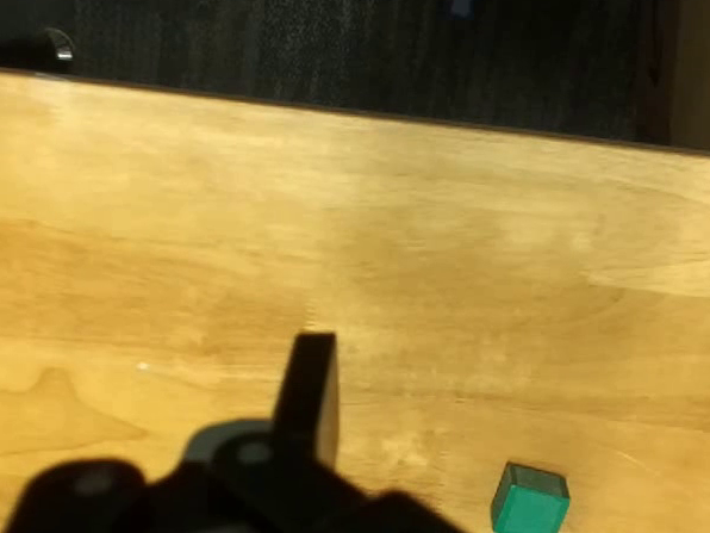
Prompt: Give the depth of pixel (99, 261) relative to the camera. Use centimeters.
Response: Depth: 47.3 centimeters.

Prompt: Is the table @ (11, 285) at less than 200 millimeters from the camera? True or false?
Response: false

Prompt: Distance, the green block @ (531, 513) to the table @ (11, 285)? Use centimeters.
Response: Close to 30.6 centimeters.

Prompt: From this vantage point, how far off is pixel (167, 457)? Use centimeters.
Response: It's roughly 50.7 centimeters from the lens.

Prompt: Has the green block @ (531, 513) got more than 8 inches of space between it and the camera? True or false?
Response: true

